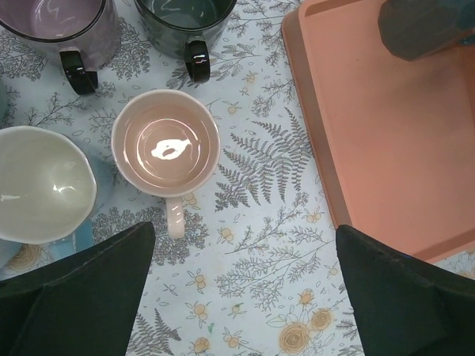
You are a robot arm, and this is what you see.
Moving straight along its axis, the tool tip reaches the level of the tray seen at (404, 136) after 22 centimetres.
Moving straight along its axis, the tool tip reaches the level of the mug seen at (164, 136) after 13 centimetres.
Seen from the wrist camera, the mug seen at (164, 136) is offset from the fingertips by 7 centimetres to the left.
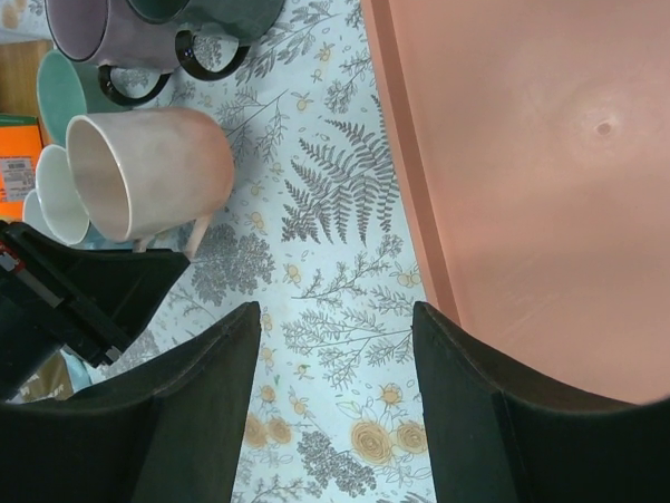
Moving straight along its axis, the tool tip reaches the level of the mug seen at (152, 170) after 14 centimetres.
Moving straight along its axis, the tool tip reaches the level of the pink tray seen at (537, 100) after 15 centimetres.
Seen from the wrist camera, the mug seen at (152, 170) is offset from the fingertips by 12 centimetres to the left.
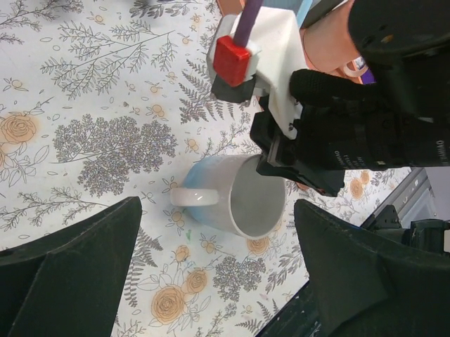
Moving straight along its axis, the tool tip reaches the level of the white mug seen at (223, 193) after 7 centimetres.
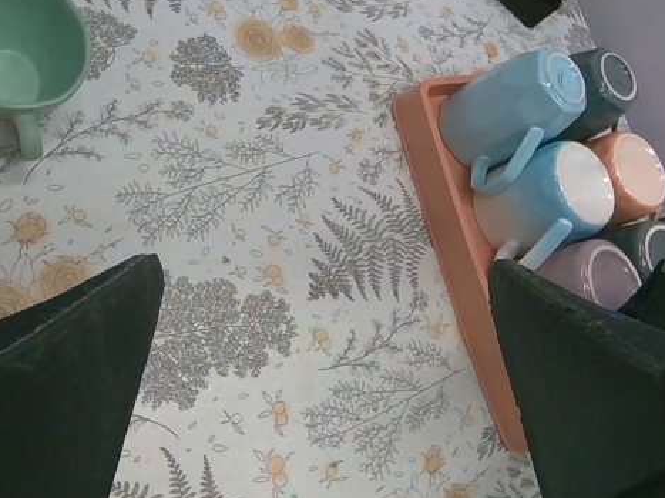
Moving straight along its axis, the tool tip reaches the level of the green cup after 23 centimetres.
